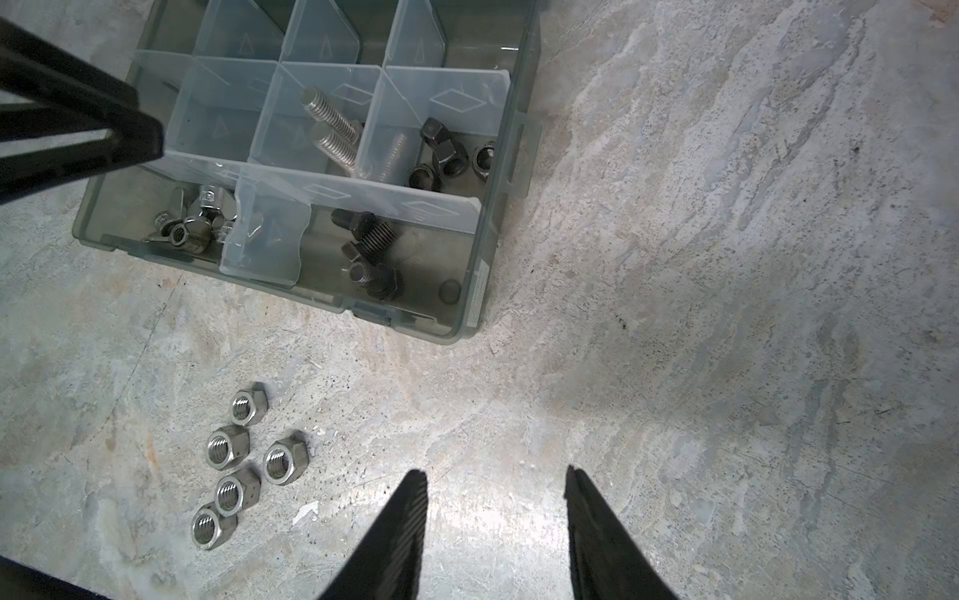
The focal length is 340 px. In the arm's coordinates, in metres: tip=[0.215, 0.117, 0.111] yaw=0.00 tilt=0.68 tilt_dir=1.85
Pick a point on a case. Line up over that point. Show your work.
Case: at (479, 280)
Where the gripper would land: (528, 422)
Gap right in the picture ≈ -0.020 m
Gap up in the picture ≈ 0.072 m
Picture right, in the arm's axes = (cos(yaw), sin(yaw)) = (cos(0.00), sin(0.00)) = (1.000, 0.000)
Picture up, in the arm's axes = (-sin(yaw), cos(yaw)) = (0.000, 1.000)
Move = gap right × picture right + gap up × picture up = -0.020 × (1.000, 0.000) + 0.072 × (0.000, 1.000) = (-0.020, 0.072) m
New position = tip + move = (0.215, 0.117) + (-0.020, 0.072) = (0.195, 0.189) m
Distance to move = √((-0.020)² + 0.072²) = 0.075 m
Lined up before the move (within 0.02 m)? 0.075 ≥ 0.02, so no
